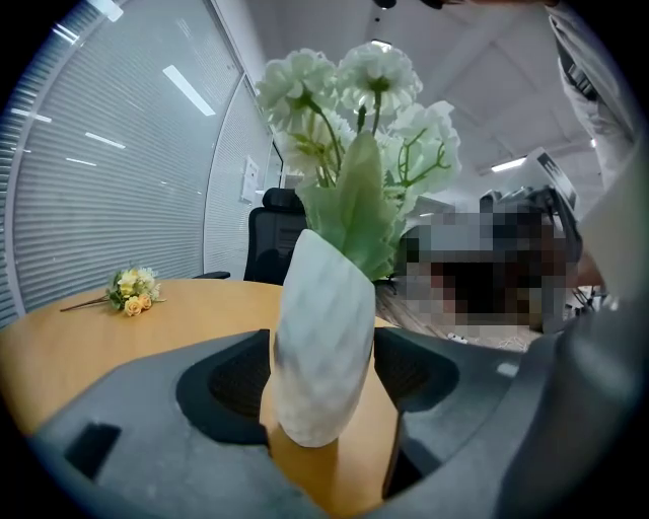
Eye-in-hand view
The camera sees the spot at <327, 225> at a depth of 7.8 centimeters.
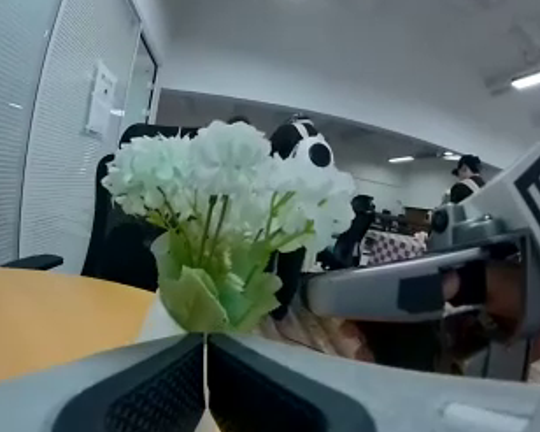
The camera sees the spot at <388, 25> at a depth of 333.8 centimeters.
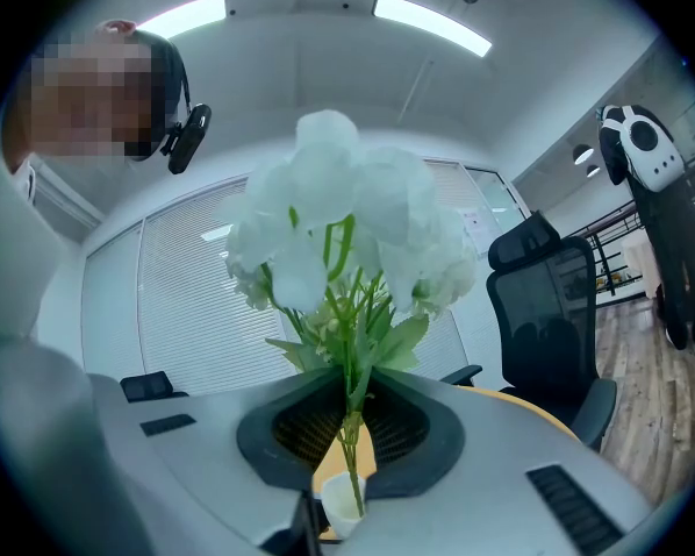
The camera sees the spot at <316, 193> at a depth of 7.8 centimeters.
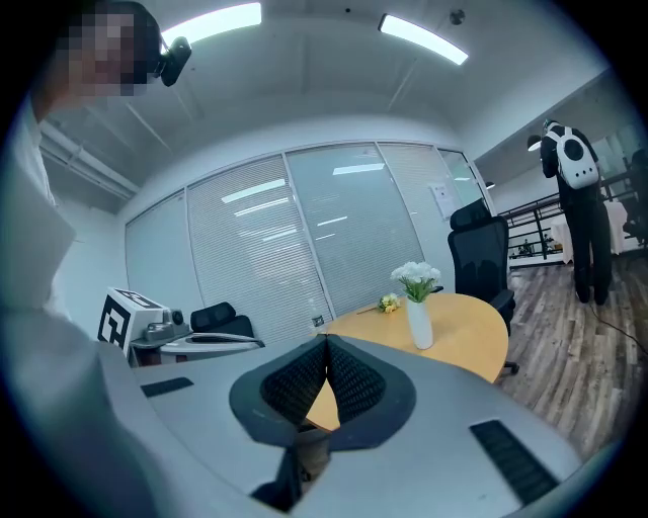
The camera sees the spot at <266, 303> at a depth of 121.8 centimeters.
